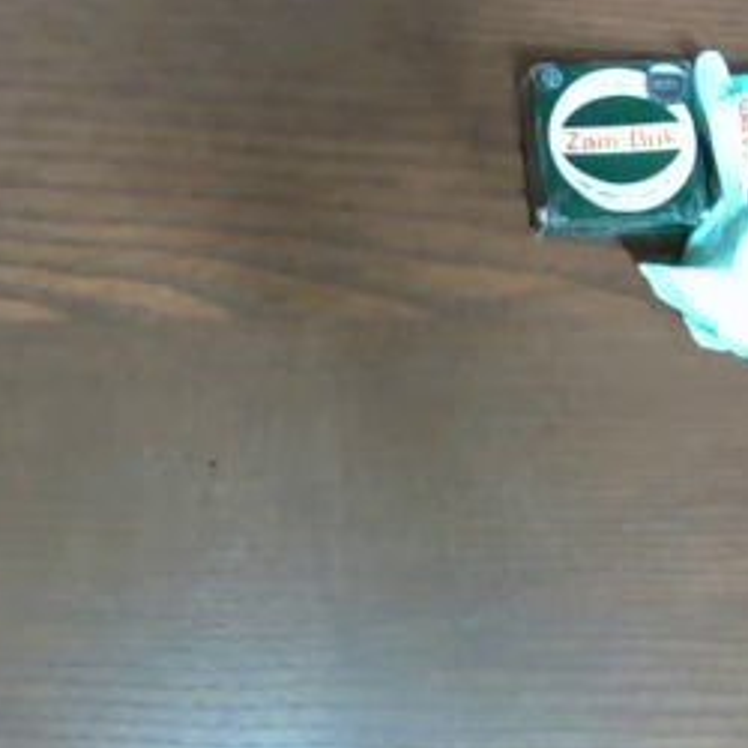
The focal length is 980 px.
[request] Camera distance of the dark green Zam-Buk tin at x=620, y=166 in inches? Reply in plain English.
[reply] From where the picture was taken, the dark green Zam-Buk tin at x=620, y=166 is about 14.2 inches away.
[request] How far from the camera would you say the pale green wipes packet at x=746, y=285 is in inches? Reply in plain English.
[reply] Along the camera's viewing axis, the pale green wipes packet at x=746, y=285 is 13.6 inches out.
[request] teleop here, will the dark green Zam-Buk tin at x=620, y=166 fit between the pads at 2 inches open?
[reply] No
